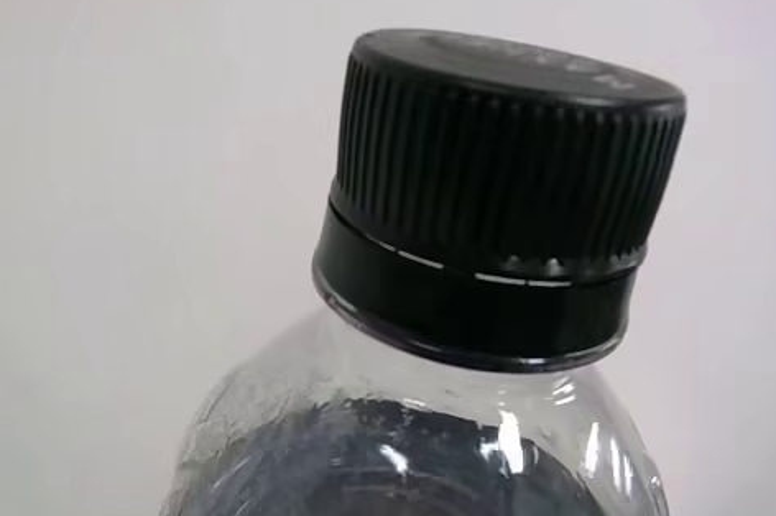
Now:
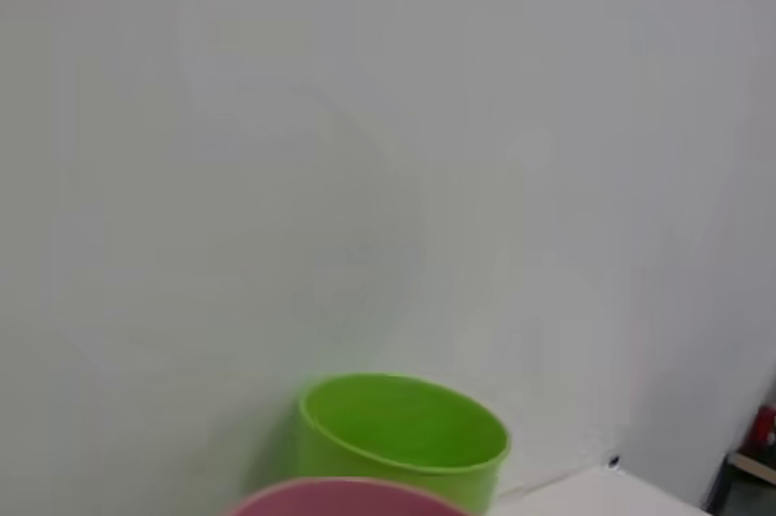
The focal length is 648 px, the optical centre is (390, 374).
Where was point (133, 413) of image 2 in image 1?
[153, 502]
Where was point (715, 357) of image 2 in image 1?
[763, 514]
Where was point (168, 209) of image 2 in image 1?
[223, 318]
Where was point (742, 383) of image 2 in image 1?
out of view
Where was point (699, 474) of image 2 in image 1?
out of view
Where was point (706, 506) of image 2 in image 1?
out of view
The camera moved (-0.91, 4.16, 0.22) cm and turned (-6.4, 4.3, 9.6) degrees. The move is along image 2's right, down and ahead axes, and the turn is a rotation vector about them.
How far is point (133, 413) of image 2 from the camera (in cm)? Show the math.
Match in image 1: (153, 502)
Lens distortion: small
Corrected for the turn = (153, 502) rotated by (6.4, -4.3, -9.6) degrees = (121, 473)
Disparity in y = 473 − 413 = 60 px
Pixels from centre = 473 − 374 = 99 px
Depth = (focal length × move down − pixels from centre × move ahead) / disparity = (648 × 4.16 − 99 × 0.22) / 60 = (2695.68 − 21.78) / 60 = 2673.9 / 60 = 44.6 cm
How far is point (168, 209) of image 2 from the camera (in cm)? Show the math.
Match in image 1: (223, 318)
Lens distortion: small
Corrected for the turn = (223, 318) rotated by (6.4, -4.3, -9.6) degrees = (154, 276)
Disparity in y = 276 − 209 = 67 px
Pixels from centre = 276 − 374 = -98 px
Depth = (focal length × move down − pixels from centre × move ahead) / disparity = (648 × 4.16 − (-98) × 0.22) / 67 = (2695.68 − (-21.56)) / 67 = 2717.24 / 67 = 40.6 cm
